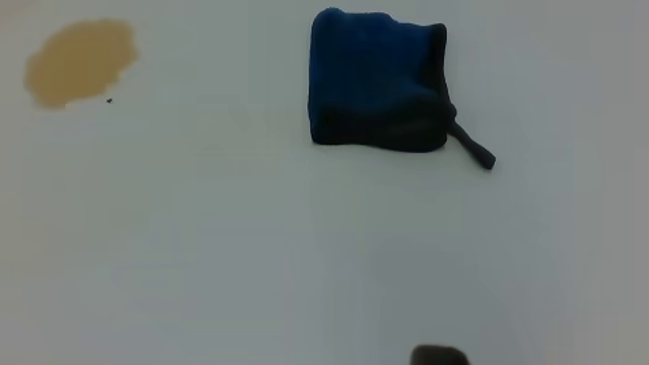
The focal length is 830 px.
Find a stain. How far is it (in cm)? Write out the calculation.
Location: (79, 63)
Edges: (24, 79), (132, 44)
Span in pixels = √((132 − 24)² + (79 − 44)²) = 114 px
Real span ≈ 8.3 cm
Distance = focal length × real span / span in pixels = 830 × 8.3 / 114 = 60.4 cm
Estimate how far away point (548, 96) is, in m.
0.582
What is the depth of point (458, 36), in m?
0.617
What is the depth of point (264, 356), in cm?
49.2
